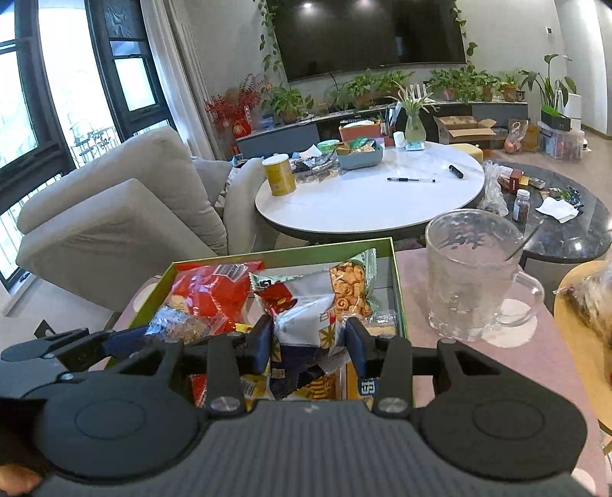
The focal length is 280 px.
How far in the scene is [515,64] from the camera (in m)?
1.673

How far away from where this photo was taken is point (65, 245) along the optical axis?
0.447 meters

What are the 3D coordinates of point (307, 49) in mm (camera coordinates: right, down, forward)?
(-13, -1665, 1875)

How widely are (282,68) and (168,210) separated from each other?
2.069 m

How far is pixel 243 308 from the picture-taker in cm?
29.4

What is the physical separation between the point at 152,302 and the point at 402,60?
2.475 metres

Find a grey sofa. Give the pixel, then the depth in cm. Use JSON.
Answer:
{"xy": [114, 213], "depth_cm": 40.7}

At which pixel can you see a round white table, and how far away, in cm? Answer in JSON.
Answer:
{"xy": [367, 195], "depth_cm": 76.5}

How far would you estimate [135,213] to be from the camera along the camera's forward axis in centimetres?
42.0

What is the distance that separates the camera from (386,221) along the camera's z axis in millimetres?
630

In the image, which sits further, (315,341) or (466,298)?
(466,298)

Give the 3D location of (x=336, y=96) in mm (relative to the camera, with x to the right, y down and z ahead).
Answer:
(223, -1301, 2081)

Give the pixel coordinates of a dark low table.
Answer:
[565,226]

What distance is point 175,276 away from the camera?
1.138 ft

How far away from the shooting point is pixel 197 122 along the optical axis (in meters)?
1.975

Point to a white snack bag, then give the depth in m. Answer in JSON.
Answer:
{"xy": [310, 319], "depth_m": 0.122}

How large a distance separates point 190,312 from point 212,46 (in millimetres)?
2535

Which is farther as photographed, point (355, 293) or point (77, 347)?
point (355, 293)

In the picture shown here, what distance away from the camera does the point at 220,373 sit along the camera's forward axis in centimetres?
6.9

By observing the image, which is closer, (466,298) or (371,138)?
(466,298)

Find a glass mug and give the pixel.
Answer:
(472, 275)

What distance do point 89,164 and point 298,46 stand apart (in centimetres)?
207.1
